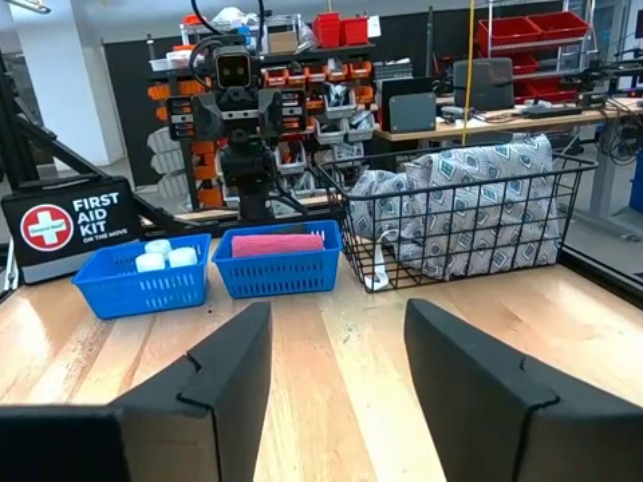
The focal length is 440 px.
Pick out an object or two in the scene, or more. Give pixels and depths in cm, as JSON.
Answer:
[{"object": "pink tube", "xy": [276, 245], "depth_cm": 50.0}, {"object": "bottles", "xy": [162, 256], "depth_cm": 50.9}]

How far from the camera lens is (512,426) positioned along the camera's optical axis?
6.4 cm

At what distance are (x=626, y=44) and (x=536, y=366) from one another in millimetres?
5307

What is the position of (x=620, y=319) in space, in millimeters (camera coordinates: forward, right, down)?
(417, 277, 73)

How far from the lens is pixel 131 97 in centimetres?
355.3

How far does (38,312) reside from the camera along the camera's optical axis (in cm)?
52.3

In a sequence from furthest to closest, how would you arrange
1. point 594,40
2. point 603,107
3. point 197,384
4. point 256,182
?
point 594,40
point 603,107
point 256,182
point 197,384

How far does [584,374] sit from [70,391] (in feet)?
1.414

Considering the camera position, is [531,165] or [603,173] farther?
[603,173]

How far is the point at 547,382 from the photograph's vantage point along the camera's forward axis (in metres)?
0.067

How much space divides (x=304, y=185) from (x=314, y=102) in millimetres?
424

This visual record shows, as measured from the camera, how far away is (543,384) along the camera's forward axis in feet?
0.217

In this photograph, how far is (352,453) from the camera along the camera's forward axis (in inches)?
11.54

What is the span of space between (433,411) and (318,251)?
401 mm

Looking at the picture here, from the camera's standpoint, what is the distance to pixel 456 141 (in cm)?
246.2

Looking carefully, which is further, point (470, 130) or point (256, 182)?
point (470, 130)

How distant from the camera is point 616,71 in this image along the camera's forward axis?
9.683 ft

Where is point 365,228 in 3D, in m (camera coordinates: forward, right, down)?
(0.611, 0.059, -0.018)
